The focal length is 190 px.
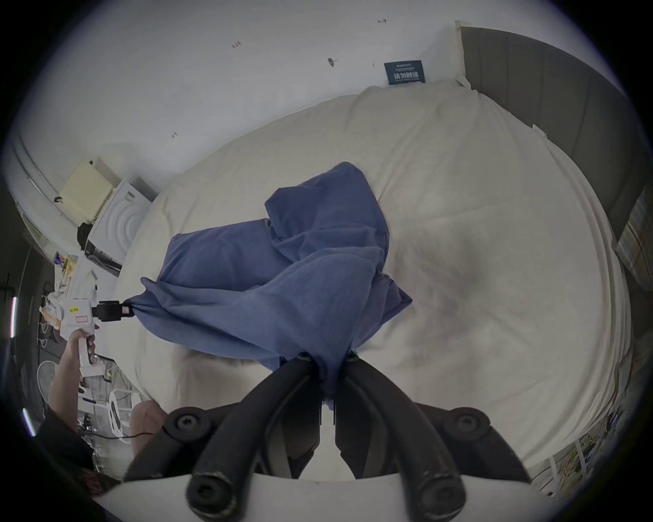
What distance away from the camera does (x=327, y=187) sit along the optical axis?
1.055ft

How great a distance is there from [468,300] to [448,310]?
0.092ft

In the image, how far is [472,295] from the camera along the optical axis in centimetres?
18.5

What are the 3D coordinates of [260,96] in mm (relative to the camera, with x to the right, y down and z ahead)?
(-319, -793, 671)

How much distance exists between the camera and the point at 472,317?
0.176m

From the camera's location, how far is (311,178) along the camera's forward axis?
0.353 meters

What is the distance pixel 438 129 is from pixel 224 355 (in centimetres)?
60.9

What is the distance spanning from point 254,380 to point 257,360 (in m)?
0.034

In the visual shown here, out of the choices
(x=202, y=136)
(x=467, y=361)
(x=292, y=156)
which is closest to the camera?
(x=467, y=361)

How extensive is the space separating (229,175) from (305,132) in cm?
28.7

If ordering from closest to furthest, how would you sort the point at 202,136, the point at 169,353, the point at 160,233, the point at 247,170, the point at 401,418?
the point at 401,418 → the point at 169,353 → the point at 247,170 → the point at 160,233 → the point at 202,136

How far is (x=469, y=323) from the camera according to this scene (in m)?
0.175

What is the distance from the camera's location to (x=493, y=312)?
16.6cm

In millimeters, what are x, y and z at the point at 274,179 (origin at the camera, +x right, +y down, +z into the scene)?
(-126, -199, 430)

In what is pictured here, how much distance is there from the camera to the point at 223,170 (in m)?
0.610

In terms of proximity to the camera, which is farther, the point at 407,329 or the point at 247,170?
the point at 247,170

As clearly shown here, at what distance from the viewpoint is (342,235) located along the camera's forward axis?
0.841ft

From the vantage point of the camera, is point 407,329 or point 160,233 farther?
point 160,233

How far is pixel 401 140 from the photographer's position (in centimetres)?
34.3

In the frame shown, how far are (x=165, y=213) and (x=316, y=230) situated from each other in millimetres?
864

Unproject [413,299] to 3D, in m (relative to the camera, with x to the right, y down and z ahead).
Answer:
(0.103, 0.046, 0.212)

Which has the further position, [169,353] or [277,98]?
[277,98]

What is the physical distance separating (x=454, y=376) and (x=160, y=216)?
3.786 ft
